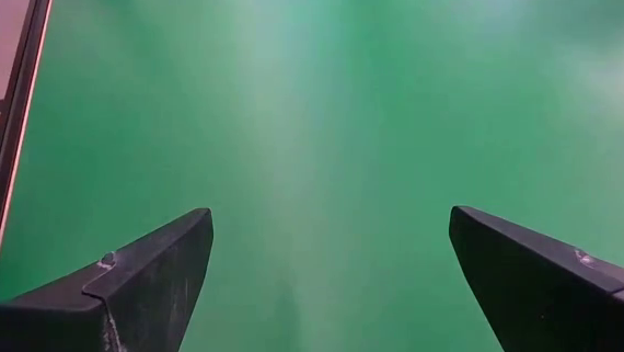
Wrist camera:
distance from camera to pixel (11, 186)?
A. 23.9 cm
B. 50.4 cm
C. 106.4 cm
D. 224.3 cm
A
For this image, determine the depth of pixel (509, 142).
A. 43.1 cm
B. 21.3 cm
B
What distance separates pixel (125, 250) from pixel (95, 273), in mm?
11 mm
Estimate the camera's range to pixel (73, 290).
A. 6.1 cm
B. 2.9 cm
A
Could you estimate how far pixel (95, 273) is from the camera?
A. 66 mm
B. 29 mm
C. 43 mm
A
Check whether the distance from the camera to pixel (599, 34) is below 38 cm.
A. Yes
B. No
A
